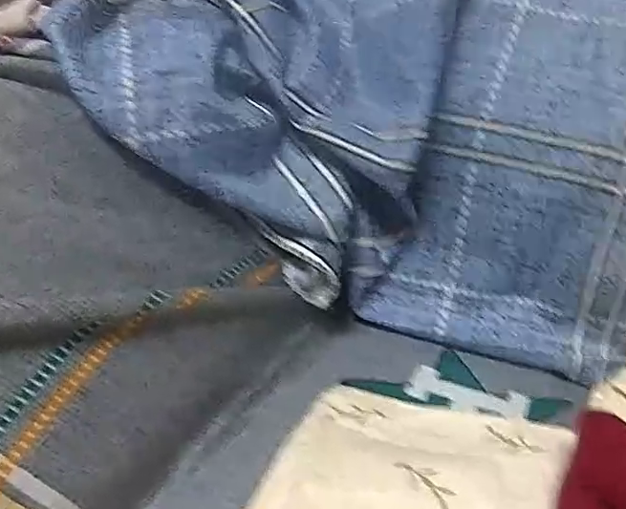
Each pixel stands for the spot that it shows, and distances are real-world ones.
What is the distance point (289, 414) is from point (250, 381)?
2.3 centimetres

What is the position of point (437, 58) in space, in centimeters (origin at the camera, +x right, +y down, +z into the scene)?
(5.2, -9.4, 26.4)

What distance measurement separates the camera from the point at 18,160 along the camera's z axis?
205 mm

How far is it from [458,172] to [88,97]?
0.175 m

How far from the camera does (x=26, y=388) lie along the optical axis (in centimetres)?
17.4

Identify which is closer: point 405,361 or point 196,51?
point 196,51

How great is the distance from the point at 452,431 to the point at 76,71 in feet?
0.714

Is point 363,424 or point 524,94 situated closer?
point 363,424

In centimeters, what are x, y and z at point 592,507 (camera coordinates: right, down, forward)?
(8.5, 7.7, 15.6)

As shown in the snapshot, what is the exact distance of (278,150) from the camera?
0.275 meters

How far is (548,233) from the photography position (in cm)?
26.9

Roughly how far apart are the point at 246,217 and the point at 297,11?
0.110 meters

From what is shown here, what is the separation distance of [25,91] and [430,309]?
22.5cm

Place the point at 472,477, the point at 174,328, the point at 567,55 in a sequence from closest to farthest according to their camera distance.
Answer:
the point at 472,477, the point at 174,328, the point at 567,55

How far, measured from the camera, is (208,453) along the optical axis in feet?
0.736

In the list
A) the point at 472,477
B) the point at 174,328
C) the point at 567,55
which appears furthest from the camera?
the point at 567,55

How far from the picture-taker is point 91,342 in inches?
7.71

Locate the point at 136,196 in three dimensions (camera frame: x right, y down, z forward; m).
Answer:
(-0.072, -0.026, 0.232)

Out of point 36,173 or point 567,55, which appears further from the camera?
point 567,55

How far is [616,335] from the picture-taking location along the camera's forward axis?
0.864 ft

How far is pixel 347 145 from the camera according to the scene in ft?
0.871

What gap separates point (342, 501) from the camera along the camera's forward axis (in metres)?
0.196

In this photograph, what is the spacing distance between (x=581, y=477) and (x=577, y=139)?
16.0 cm
